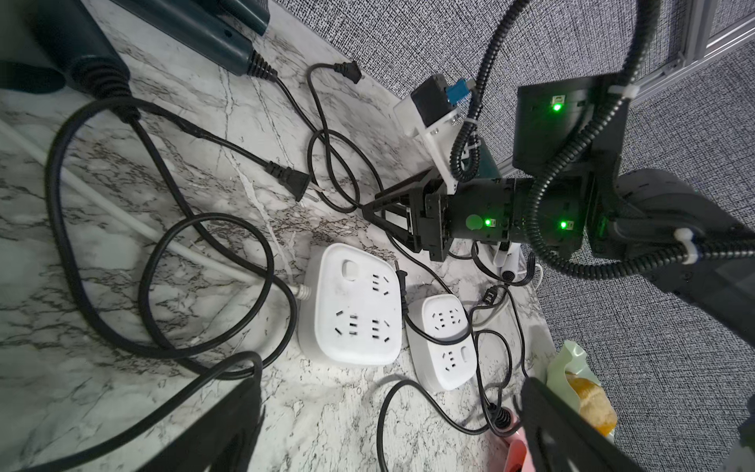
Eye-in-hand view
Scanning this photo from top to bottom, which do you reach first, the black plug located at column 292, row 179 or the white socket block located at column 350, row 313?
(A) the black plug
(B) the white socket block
(A)
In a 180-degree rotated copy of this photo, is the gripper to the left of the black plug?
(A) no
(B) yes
(B)
